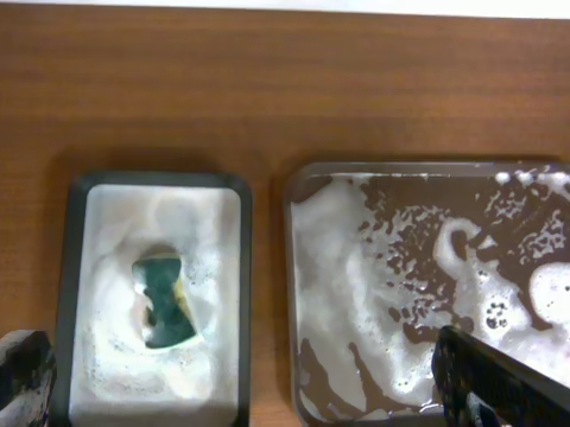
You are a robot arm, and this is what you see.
fingertips to the foamy tray at (101, 208), forward component along the gripper's axis only? Tell me briefly.
31.3cm.
Sideways distance, fingertips to the foamy tray at (101, 208)? Answer in a sentence.
I'd say 16.0cm to the left.
Along the approach axis only, how far from the fingertips to the green sponge at (159, 267)? Tell me briefly.
Estimated 25.5cm.
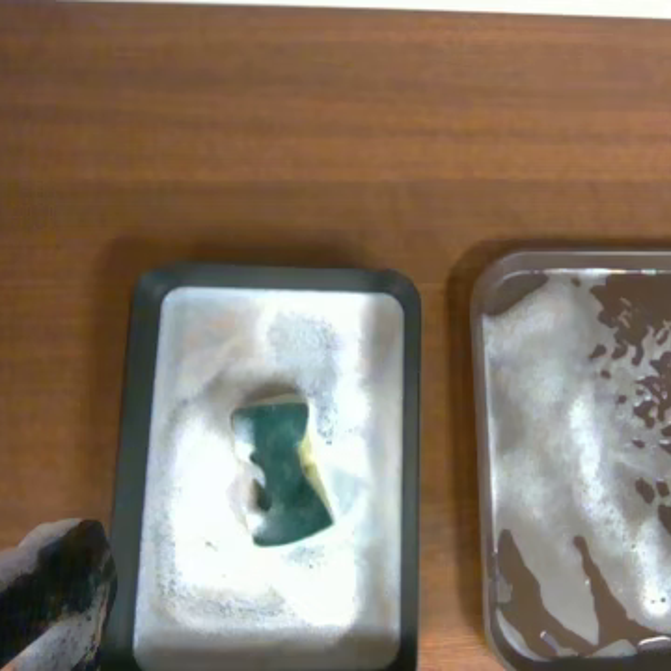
fingertips to the green sponge at (291, 494), forward component along the gripper's axis only? Tell me briefly.
22.9cm.
Sideways distance, fingertips to the foamy tray at (246, 334)? Answer in a sentence.
I'd say 11.8cm to the left.
Along the approach axis only, how far from the fingertips to the foamy tray at (246, 334)? Tell me briefly.
Estimated 31.2cm.
